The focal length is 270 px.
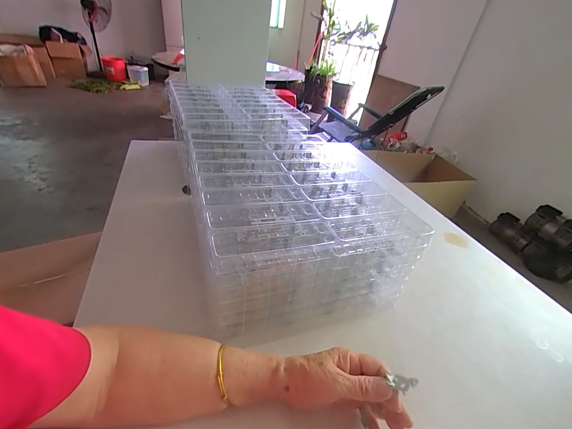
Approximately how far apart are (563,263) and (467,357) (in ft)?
6.767

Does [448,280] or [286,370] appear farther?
[448,280]

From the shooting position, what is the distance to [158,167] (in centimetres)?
83.3

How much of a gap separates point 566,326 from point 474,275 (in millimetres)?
169

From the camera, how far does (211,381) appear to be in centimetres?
32.1

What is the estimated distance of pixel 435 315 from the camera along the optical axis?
509 mm

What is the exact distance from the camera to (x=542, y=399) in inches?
16.31

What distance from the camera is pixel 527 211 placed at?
6.943 ft

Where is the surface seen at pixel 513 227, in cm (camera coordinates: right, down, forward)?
(174.3, 9.6, 210.2)

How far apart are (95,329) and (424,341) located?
0.490 metres

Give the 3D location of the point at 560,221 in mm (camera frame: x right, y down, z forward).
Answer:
(1845, 41, 1846)

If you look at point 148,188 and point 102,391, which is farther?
point 148,188

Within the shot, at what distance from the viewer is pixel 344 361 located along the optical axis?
0.338 meters

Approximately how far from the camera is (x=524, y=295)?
0.594m

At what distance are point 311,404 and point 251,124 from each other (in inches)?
24.84

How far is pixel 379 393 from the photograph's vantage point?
30.6cm

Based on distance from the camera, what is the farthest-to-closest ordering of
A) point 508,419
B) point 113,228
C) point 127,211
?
point 127,211, point 113,228, point 508,419

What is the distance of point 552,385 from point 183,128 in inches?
33.83

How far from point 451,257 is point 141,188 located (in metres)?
0.810

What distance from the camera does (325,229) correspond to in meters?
0.440

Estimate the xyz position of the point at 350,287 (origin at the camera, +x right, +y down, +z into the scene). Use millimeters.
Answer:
(107, 120, 451)

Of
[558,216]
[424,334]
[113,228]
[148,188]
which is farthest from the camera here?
[558,216]

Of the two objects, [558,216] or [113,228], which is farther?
[558,216]
